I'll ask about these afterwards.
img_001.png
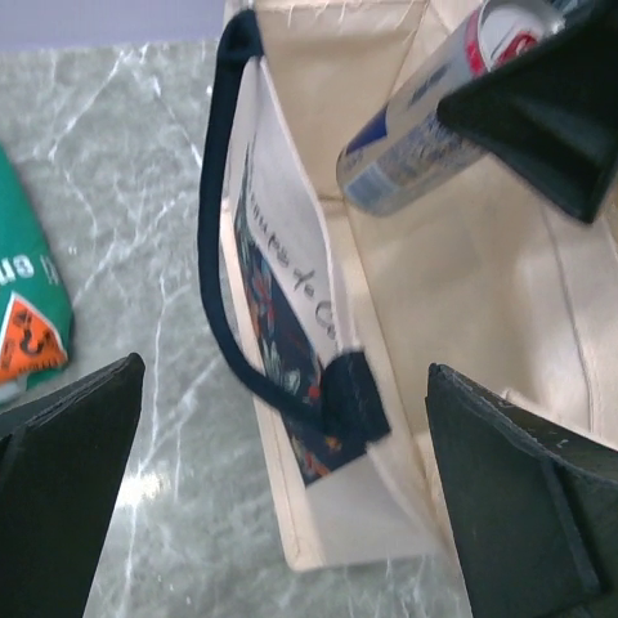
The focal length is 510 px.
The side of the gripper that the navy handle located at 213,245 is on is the left.
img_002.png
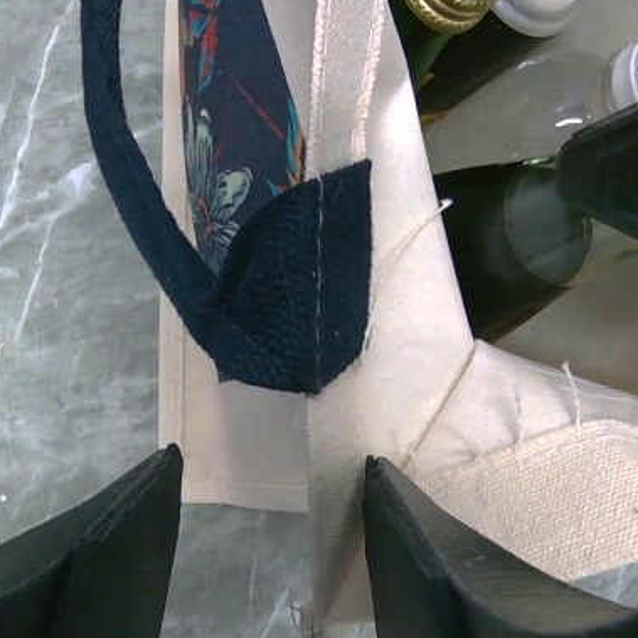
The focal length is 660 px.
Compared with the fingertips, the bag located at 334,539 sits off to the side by 1.4 cm to the right.
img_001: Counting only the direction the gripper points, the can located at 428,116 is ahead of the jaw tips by 12.7 cm.
